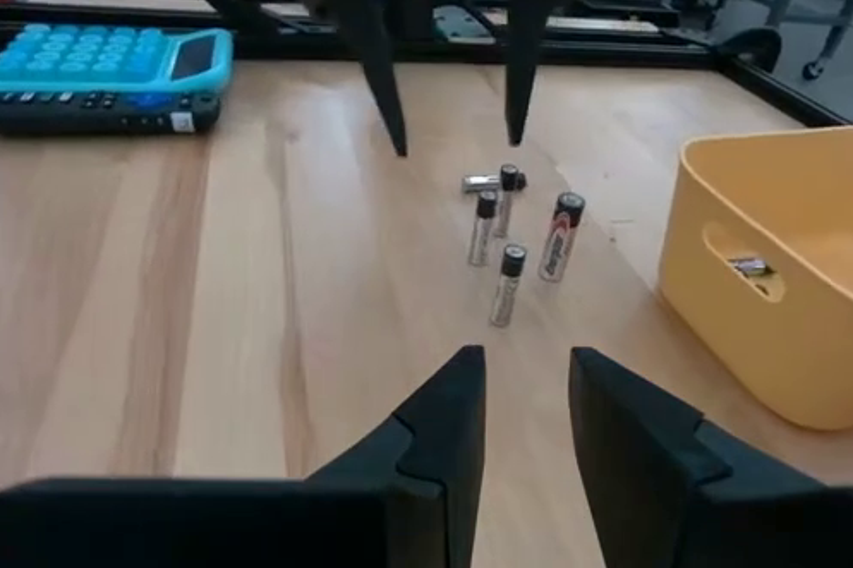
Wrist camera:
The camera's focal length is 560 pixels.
In the photo, the yellow bin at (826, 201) is found to the right of the gripper.
Depth-wise, along the approach, the silver battery at (514, 258) lies in front of the fingers by 13.6 cm.
Counting only the direction the gripper points, the yellow bin is ahead of the jaw tips by 24.5 cm.
